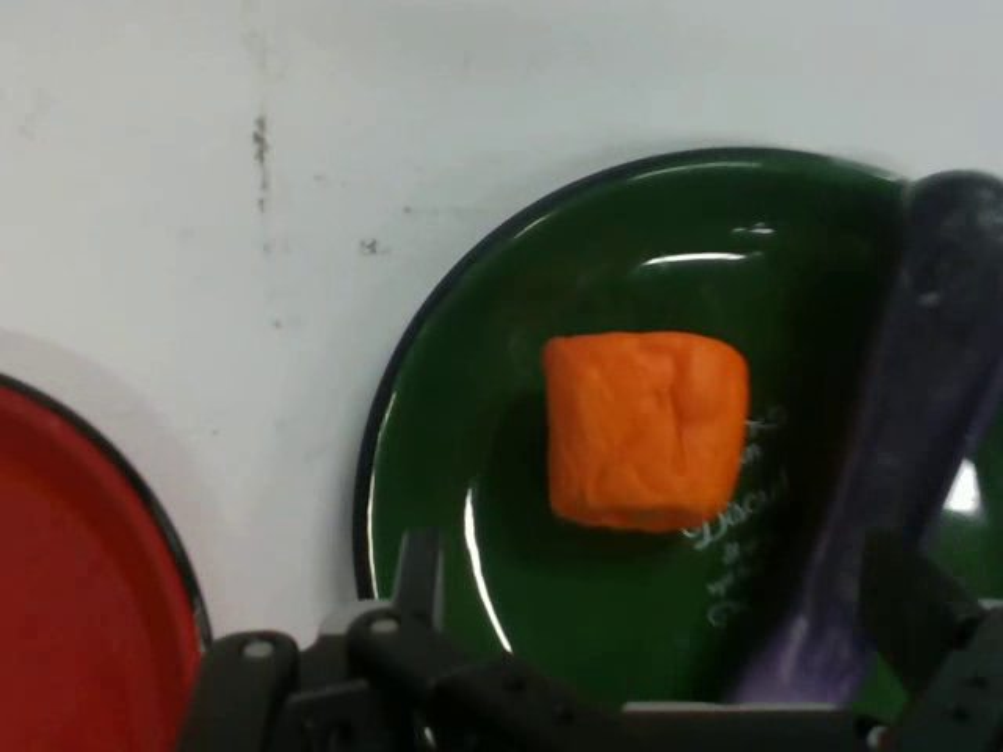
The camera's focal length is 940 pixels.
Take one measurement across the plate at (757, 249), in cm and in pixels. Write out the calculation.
Actual size: about 12.6 cm
Edge pixels: (415, 316), (834, 471)
Size in the image = sqrt((834 - 415)^2 + (471 - 316)^2) = 447 px
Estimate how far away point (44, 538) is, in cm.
29.3
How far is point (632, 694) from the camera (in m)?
0.270
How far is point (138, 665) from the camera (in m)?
0.281
